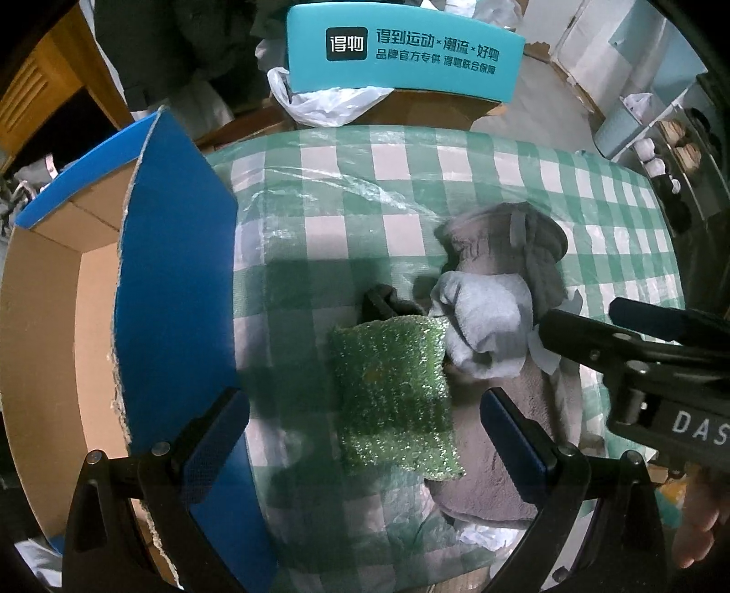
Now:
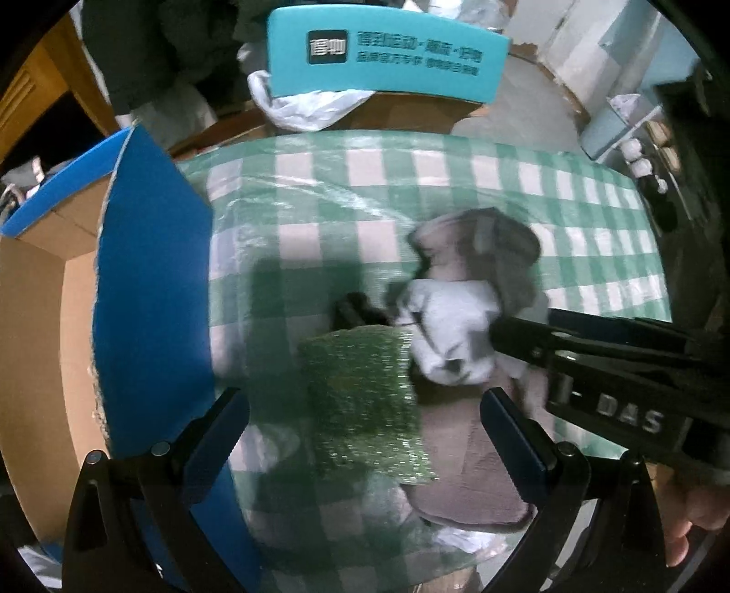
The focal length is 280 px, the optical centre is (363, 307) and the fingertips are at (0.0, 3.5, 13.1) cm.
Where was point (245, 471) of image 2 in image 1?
[266, 466]
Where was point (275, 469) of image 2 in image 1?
[297, 464]
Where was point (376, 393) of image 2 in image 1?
[409, 385]
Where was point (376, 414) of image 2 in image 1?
[408, 407]
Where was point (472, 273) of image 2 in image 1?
[502, 266]
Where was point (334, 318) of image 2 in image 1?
[362, 310]
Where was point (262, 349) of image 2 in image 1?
[288, 341]
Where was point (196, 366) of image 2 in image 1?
[219, 357]
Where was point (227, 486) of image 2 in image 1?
[247, 481]
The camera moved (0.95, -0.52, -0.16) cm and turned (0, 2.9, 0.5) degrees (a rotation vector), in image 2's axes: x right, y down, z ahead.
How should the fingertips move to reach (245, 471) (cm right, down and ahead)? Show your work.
Match in image 1: (266, 466)
Lens distortion: too large to triangulate
Depth ≈ 16.0 cm
Right of the camera ≈ -8.3 cm
Down from the camera ≈ 11.6 cm
Offset = (right, down, depth) - fingertips = (-8.3, 11.6, 16.0) - (0.0, 3.5, 13.1) = (-8.3, 8.1, 2.9) cm
Is that point where the fingertips would close? no
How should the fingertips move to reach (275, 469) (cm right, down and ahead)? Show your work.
Match in image 1: (297, 464)
Lens distortion: too large to triangulate
Depth ≈ 16.4 cm
Right of the camera ≈ -6.1 cm
Down from the camera ≈ 11.3 cm
Offset = (right, down, depth) - fingertips = (-6.1, 11.3, 16.4) - (0.0, 3.5, 13.1) = (-6.1, 7.8, 3.3) cm
Is that point where the fingertips would close? no
